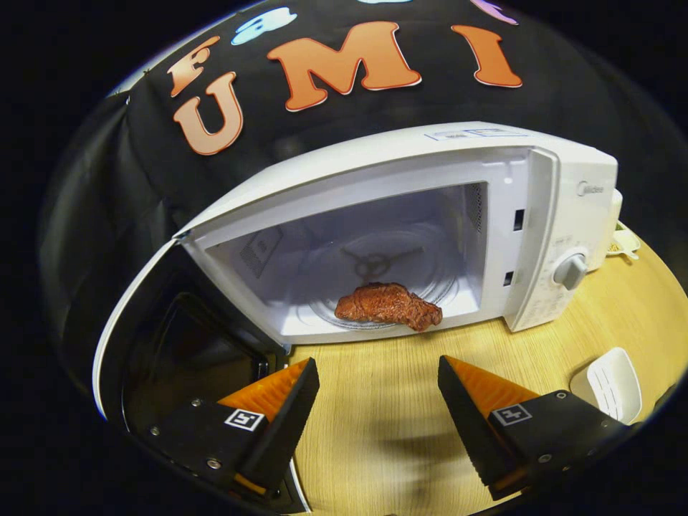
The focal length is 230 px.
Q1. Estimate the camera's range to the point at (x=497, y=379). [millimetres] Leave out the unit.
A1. 86

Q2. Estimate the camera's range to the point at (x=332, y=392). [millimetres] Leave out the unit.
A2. 255

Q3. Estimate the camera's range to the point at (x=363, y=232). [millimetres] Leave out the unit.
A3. 457

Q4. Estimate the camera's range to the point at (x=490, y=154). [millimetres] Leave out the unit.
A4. 121

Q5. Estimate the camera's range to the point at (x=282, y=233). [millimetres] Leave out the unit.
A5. 415

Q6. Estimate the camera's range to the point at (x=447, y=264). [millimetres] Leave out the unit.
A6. 319

